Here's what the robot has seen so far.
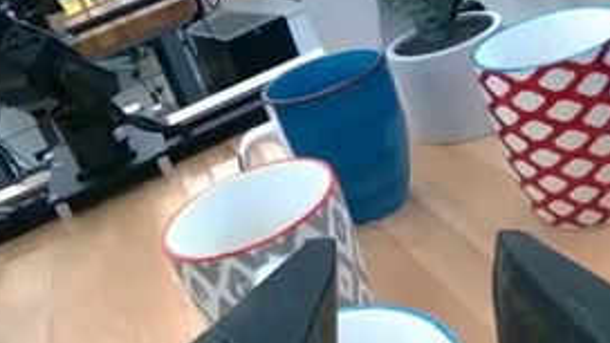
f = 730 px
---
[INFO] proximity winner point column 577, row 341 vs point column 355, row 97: point column 577, row 341
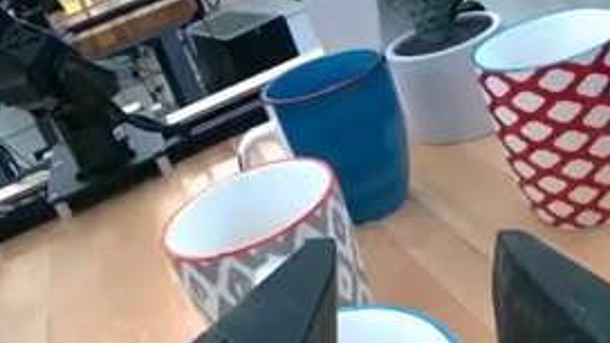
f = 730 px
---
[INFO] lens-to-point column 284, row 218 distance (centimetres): 33.9
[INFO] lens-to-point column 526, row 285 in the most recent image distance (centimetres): 8.8
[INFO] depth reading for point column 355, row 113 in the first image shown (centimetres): 46.1
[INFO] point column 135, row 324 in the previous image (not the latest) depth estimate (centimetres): 49.2
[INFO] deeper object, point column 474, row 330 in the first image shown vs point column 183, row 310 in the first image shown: point column 183, row 310 in the first image shown
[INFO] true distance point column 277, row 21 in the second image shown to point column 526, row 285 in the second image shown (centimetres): 268.7
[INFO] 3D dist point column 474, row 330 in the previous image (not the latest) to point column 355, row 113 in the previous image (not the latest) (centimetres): 16.2
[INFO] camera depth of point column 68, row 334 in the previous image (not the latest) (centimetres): 51.1
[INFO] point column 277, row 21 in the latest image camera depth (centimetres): 271.0
